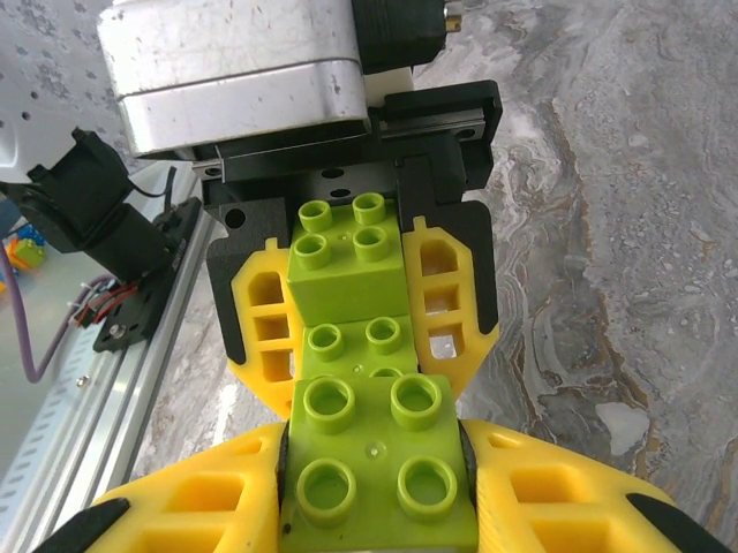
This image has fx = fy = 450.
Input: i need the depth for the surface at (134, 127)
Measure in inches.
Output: Roughly 2.9 inches from the viewpoint.
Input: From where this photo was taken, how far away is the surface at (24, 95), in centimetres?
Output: I'd estimate 32.6 centimetres.
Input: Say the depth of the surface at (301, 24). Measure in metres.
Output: It's about 0.068 metres away.
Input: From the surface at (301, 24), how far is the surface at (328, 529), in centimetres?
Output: Roughly 7.9 centimetres.
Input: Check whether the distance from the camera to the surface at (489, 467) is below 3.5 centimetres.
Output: Nope
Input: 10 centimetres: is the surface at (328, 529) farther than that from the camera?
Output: Nope
